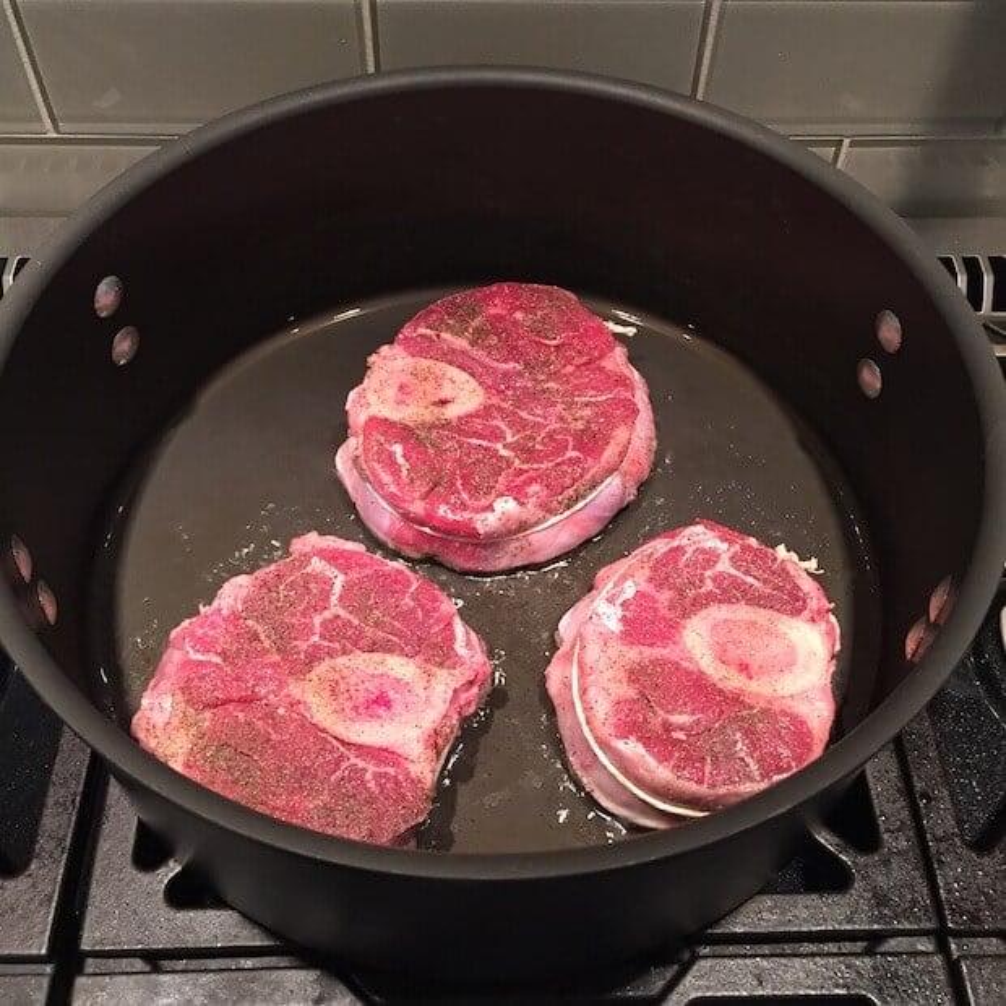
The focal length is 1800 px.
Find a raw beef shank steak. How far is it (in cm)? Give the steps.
Pixel: (318, 690)
Edge pixels: (137, 713), (487, 674)
Apparent size = √((487 − 137)² + (713 − 674)²) = 352 px
Real size ≈ 11.0 cm
Distance = focal length × real size ÷ apparent size = 1800 × 11.0 ÷ 352 = 56.2 cm
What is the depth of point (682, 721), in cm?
55.2
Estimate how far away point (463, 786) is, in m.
0.57
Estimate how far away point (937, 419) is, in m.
0.57
